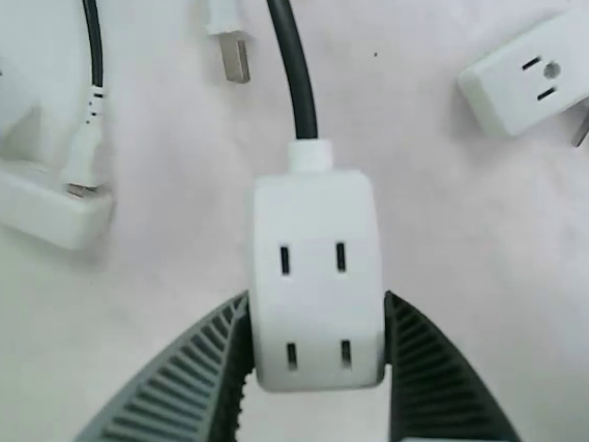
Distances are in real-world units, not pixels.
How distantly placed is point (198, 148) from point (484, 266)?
0.437ft

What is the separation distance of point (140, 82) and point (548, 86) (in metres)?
0.155

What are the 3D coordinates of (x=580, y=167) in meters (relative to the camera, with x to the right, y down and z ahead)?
(0.115, -0.022, 0.188)

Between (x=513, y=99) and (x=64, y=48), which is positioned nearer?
(x=513, y=99)

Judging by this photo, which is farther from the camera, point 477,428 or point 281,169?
point 281,169

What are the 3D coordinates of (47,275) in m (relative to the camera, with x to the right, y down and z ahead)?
(-0.116, 0.026, 0.222)

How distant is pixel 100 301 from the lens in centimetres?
22.3

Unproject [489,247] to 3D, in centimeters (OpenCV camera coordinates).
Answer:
(8.3, 1.2, 19.9)

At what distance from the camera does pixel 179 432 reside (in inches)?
3.15

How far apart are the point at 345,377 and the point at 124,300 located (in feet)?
0.482

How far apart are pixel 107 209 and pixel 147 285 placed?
40 millimetres

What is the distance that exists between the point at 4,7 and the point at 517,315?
0.251 m

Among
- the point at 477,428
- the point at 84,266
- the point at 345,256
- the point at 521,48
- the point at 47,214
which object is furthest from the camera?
the point at 84,266

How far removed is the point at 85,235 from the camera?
18.8 cm

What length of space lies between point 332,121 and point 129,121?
0.279ft

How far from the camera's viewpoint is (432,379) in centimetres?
9.1

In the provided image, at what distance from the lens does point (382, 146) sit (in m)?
0.192

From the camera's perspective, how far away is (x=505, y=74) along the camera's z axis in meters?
0.162

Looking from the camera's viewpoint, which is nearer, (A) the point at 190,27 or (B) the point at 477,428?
(B) the point at 477,428

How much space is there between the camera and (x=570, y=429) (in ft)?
0.714

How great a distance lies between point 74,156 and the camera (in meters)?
0.184

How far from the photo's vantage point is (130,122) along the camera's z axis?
7.80 inches

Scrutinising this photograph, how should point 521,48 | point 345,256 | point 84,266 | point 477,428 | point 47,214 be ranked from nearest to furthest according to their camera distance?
point 477,428
point 345,256
point 521,48
point 47,214
point 84,266
